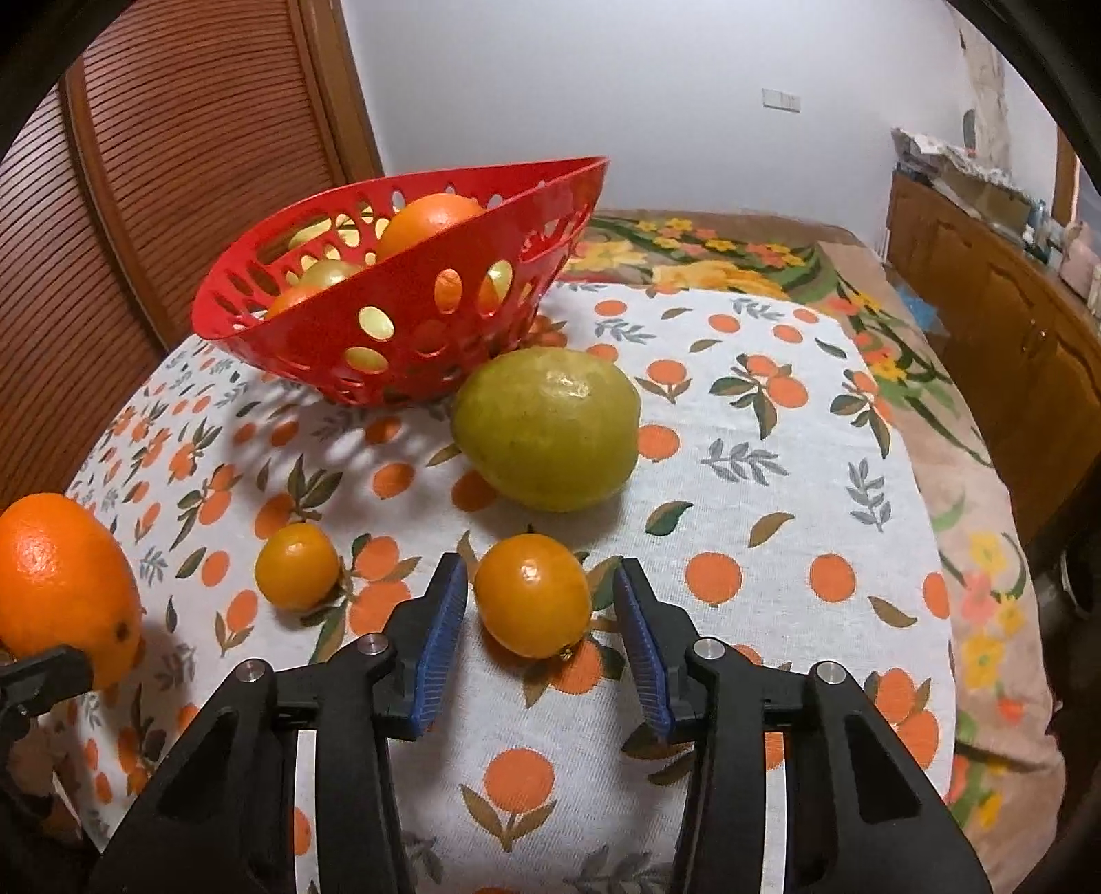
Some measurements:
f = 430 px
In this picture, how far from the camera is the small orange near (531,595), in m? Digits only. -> 0.112
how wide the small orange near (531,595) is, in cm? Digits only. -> 3.3
